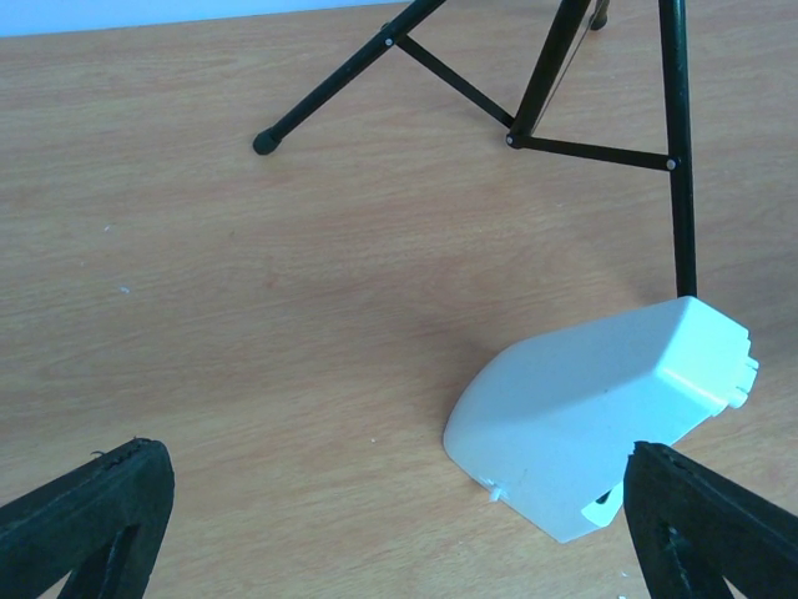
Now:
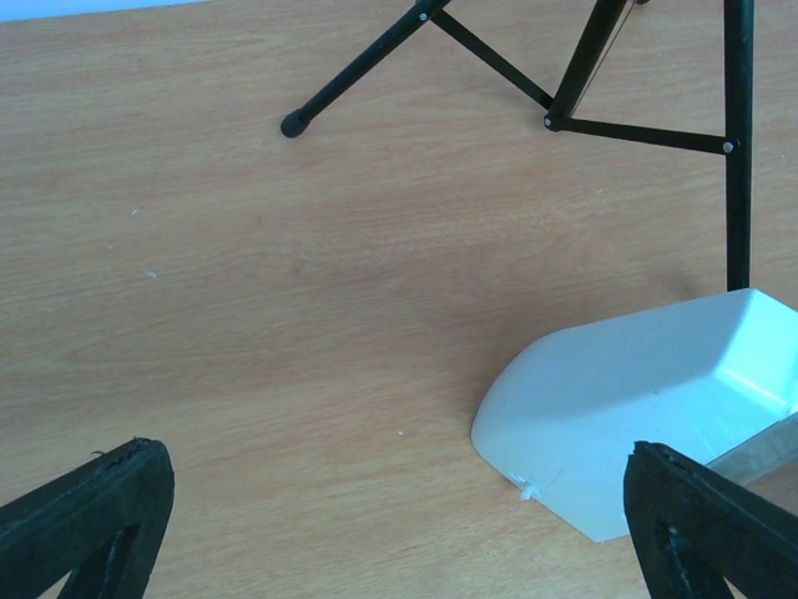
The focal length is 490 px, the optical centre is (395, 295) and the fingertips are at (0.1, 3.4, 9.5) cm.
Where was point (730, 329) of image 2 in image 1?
[668, 333]
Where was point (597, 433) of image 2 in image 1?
[559, 433]
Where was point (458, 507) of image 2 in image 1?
[429, 510]
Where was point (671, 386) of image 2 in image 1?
[620, 386]
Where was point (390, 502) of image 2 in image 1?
[363, 507]
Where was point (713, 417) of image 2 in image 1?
[656, 413]
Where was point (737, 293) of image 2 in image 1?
[678, 301]
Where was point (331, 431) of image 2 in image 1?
[305, 440]
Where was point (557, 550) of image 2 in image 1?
[525, 549]
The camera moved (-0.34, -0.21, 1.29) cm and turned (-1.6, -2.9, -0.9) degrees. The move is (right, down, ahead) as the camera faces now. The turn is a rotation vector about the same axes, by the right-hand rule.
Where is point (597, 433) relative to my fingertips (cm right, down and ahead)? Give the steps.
Match in image 1: (559, 433)
Lens distortion: small, but the point shifts too little to triangulate reliably
Depth by eye ≈ 21.8 cm
Right of the camera = (x - centre x) * depth / focal length = (597 - 395) * 21.8 / 490 = 9.0 cm
Down from the camera = (y - centre y) * depth / focal length = (433 - 295) * 21.8 / 490 = 6.1 cm
Offset = (right, down, depth) - fingertips = (9.0, 6.1, 21.8) - (0.1, 3.4, 9.5) = (8.9, 2.7, 12.3) cm
Between the fingers? no
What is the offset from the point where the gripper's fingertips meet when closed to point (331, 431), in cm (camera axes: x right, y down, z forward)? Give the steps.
Match in image 1: (305, 440)
Lens distortion: small
With the camera's turn undone = (305, 440) rotated by (1.6, 2.9, 0.9) degrees = (329, 423)
Parallax in y = 423 - 431 = -8 px, too small to triangulate
Depth by eye ≈ 33.0 cm
Right of the camera = (x - centre x) * depth / focal length = (331 - 395) * 33.0 / 490 = -4.3 cm
Down from the camera = (y - centre y) * depth / focal length = (431 - 295) * 33.0 / 490 = 9.2 cm
Offset = (right, down, depth) - fingertips = (-4.3, 9.2, 33.0) - (0.1, 3.4, 9.5) = (-4.4, 5.8, 23.5) cm
Between the fingers? no
